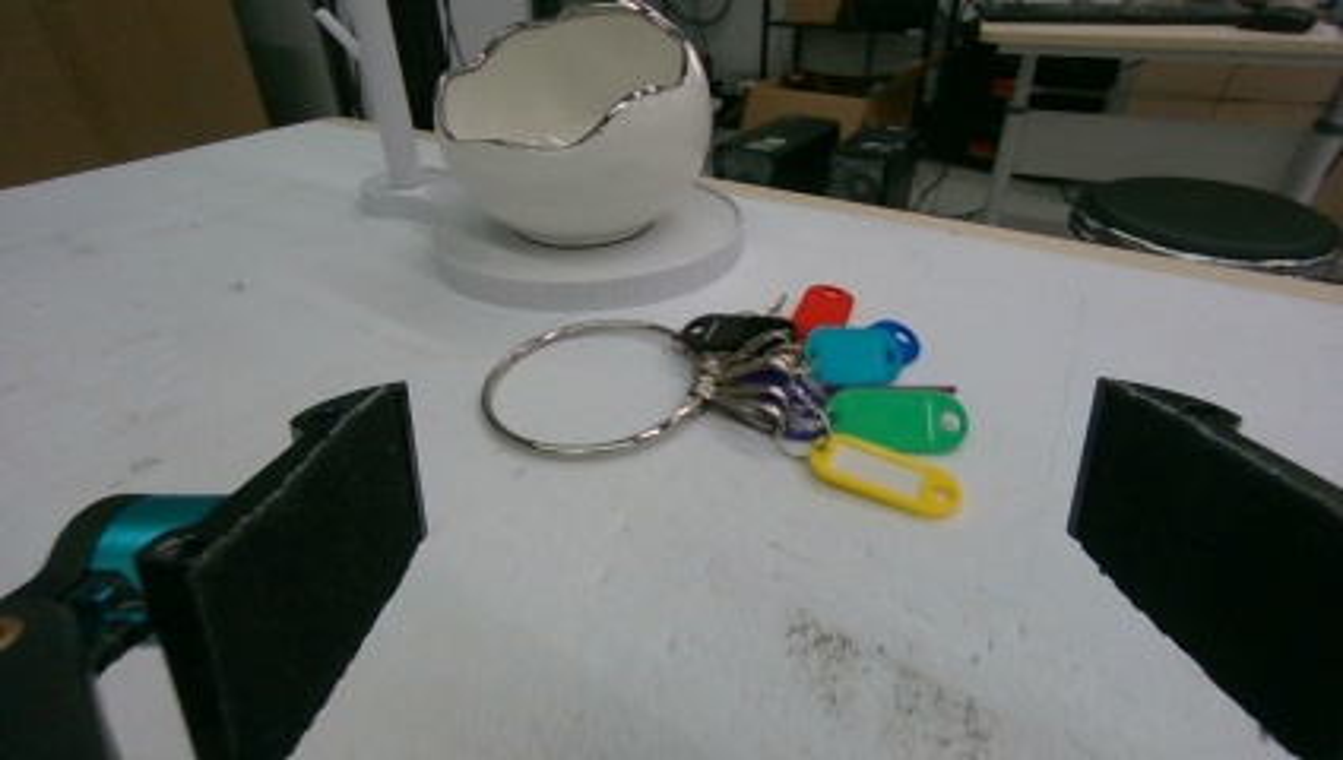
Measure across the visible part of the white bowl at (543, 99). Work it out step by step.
Real size ≈ 12.4 cm
Opposite edges: (450, 170), (707, 89)
Size in pixels = sqrt((707 - 450)^2 + (170 - 89)^2) = 269 px
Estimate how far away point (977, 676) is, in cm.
15.5
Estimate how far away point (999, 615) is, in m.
0.168
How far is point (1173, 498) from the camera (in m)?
0.077
